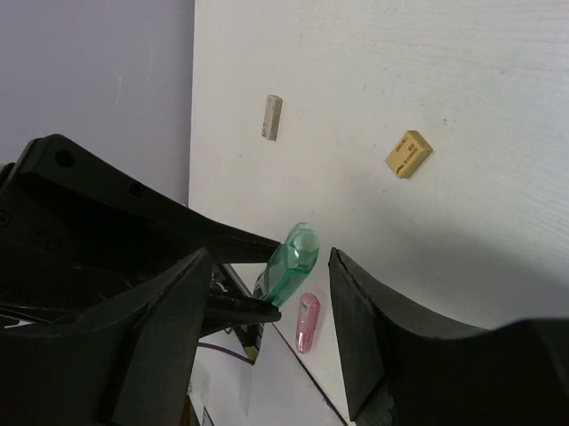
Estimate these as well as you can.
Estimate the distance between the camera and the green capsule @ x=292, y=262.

132 mm

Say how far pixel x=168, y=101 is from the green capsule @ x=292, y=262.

701 mm

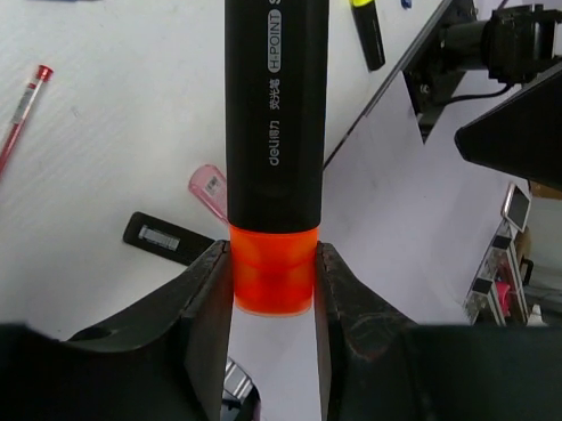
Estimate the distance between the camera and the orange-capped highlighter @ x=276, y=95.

111 mm

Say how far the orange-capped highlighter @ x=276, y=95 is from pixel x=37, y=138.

217 mm

